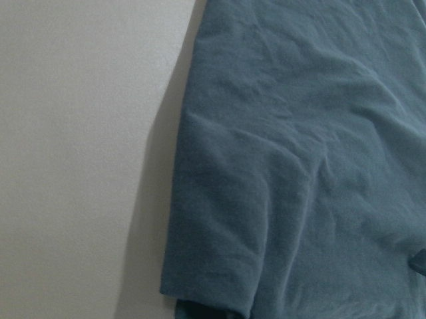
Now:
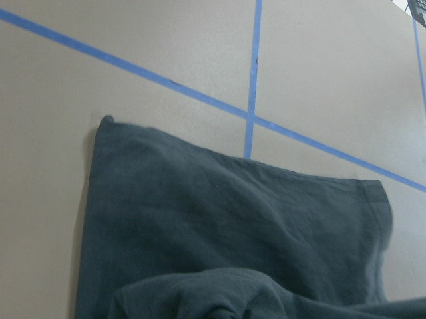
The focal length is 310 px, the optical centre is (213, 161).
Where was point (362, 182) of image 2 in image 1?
out of view
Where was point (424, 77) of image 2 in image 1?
out of view
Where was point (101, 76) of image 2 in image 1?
out of view
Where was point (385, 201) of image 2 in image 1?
out of view
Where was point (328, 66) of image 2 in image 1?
out of view
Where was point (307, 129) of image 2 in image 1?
out of view
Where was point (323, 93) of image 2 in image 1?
out of view
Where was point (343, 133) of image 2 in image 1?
out of view
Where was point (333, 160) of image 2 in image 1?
out of view
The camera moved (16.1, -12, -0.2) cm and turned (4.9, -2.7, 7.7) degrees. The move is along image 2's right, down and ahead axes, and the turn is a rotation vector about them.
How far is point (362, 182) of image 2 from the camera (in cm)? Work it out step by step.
In image 1: out of view, so can't triangulate
Depth by eye ≈ 43.0 cm
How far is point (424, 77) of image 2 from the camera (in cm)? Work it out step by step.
In image 1: out of view, so can't triangulate
Depth by eye ≈ 61.9 cm
